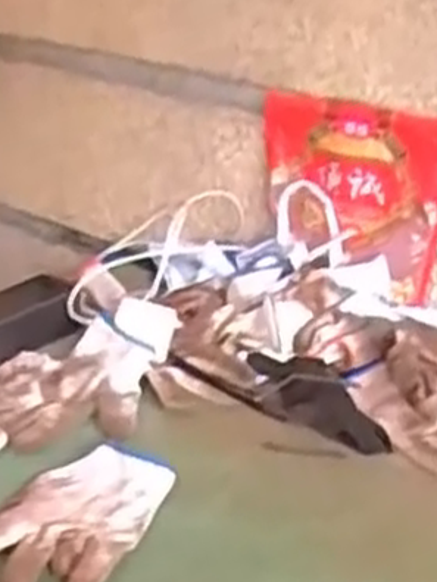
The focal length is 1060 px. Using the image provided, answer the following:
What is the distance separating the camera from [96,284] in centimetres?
106.8

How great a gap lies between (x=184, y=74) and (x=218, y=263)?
0.726 ft

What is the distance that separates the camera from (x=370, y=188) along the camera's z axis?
1074 millimetres

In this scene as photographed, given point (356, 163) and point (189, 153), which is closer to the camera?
point (356, 163)

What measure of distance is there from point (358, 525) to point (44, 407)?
293 mm

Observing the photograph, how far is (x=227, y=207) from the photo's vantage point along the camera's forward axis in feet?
3.847

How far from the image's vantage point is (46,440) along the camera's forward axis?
2.890 feet

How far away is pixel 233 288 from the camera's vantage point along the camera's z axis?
1.067 meters

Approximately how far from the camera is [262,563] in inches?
29.64

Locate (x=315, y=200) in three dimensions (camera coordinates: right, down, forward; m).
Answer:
(0.100, -0.093, 1.104)

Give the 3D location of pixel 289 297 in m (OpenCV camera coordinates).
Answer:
(0.068, 0.007, 1.031)

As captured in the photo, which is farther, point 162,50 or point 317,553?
point 162,50

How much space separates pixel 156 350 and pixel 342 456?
0.675ft

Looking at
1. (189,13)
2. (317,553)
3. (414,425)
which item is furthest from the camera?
(189,13)

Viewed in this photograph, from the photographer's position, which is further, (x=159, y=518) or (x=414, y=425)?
(x=414, y=425)

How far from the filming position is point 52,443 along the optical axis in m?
0.875

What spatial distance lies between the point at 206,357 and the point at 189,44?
387mm

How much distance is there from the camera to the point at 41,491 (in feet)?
2.628

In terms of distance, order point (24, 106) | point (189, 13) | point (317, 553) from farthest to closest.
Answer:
point (24, 106) → point (189, 13) → point (317, 553)

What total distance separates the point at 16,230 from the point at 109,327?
52.6 cm

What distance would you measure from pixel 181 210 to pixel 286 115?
0.153 m

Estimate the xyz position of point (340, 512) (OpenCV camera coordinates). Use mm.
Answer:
(93, 170, 811)

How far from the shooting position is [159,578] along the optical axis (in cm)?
72.9
